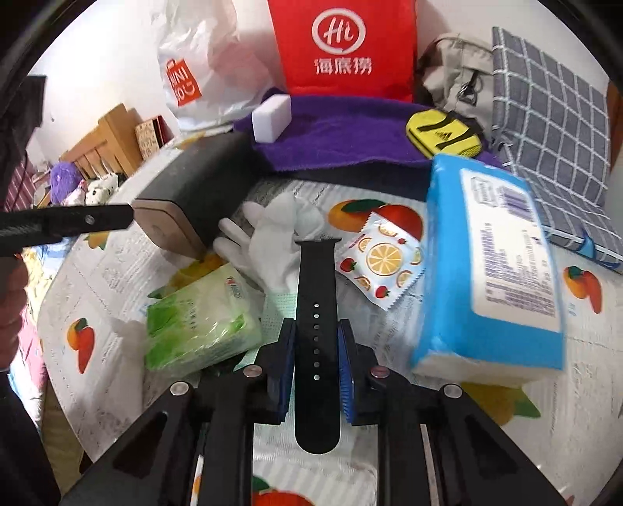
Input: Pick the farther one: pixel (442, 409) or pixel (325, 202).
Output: Pixel (325, 202).
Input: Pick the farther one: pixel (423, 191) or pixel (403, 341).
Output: Pixel (423, 191).
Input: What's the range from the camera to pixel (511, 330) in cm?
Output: 7.9 centimetres.
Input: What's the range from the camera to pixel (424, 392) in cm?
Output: 6.7 centimetres.
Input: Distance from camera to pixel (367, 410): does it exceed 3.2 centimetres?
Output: Yes.
